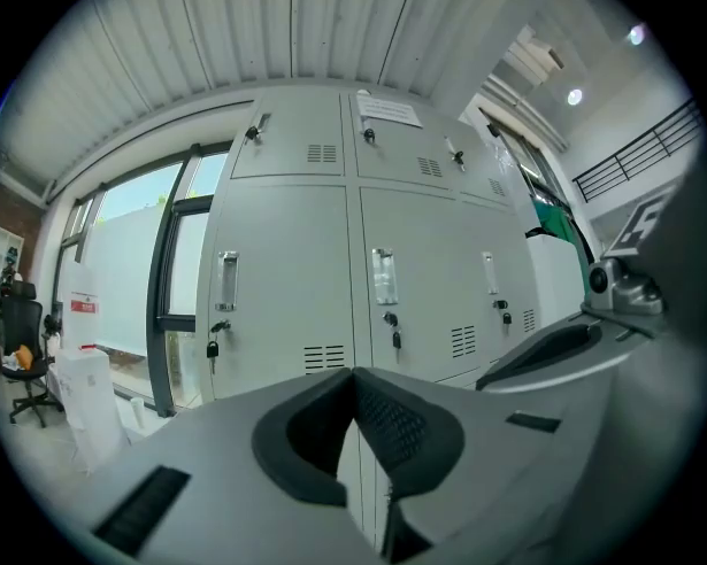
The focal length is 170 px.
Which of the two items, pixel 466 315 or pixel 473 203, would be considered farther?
pixel 473 203

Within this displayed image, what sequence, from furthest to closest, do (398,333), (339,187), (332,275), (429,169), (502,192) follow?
(502,192), (429,169), (339,187), (332,275), (398,333)

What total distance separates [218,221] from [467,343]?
573mm

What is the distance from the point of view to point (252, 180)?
0.305 m

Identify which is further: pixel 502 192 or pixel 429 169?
pixel 502 192

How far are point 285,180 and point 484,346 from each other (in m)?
0.573

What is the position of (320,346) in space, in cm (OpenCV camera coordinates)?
(-5.5, 10.7, 27.7)

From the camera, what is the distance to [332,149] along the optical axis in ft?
1.159

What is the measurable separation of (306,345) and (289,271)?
129 mm

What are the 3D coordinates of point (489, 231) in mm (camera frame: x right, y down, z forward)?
(373, -139, 397)

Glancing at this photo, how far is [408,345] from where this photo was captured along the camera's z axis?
305mm

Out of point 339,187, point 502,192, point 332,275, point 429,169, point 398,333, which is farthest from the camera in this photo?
point 502,192

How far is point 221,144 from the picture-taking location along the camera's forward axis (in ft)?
3.430

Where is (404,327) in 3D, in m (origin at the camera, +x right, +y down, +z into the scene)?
(0.093, 0.084, 0.308)

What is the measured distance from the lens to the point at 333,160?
13.68 inches

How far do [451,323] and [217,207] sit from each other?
53.7 centimetres

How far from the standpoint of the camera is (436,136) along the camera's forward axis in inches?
17.28

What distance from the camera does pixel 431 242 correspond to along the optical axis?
35.2 centimetres

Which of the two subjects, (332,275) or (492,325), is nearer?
(332,275)

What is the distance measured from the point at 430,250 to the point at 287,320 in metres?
0.311

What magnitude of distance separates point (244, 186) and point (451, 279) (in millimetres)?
484

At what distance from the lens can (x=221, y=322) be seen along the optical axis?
0.774ft

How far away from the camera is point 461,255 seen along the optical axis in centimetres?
36.2
